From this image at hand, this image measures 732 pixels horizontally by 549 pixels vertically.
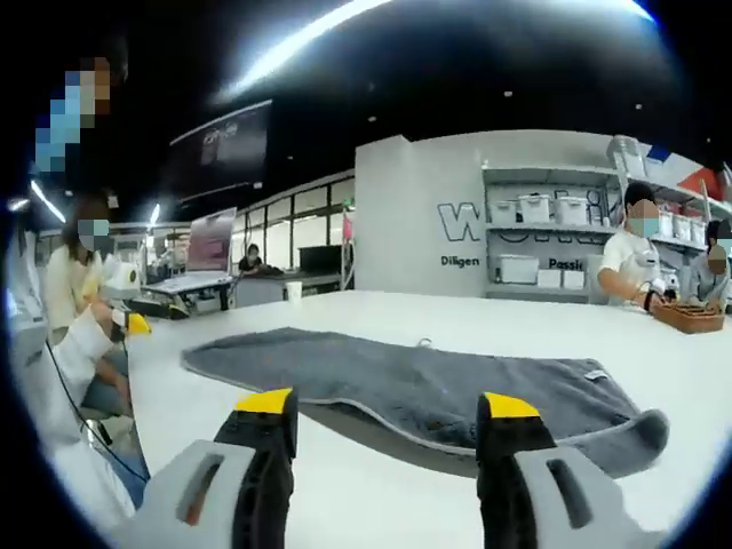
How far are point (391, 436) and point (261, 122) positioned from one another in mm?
932

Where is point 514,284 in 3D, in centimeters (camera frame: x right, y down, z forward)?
(127.7, -0.5, 202.8)

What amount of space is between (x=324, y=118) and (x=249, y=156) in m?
2.49

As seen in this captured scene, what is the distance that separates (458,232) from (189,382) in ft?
9.28

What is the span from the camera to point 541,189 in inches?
83.41

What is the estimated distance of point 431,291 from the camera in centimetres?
290.8

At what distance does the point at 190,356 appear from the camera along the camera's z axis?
1.130 ft

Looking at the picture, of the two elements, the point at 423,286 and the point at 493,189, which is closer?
the point at 493,189

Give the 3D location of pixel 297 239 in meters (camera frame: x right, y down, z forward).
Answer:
(-1.650, -0.927, 4.717)

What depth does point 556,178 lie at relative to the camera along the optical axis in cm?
183.7

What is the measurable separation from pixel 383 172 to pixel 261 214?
151.15 inches

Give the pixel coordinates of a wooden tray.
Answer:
(689, 317)

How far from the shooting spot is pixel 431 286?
2.90 m

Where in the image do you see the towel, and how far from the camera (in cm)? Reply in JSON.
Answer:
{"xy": [447, 383], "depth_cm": 31.0}

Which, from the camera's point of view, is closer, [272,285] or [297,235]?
[272,285]

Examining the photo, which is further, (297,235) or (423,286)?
(297,235)

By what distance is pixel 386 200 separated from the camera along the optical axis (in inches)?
118.25

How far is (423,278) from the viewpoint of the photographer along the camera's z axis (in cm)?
294.5

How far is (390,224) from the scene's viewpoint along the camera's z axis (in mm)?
3018
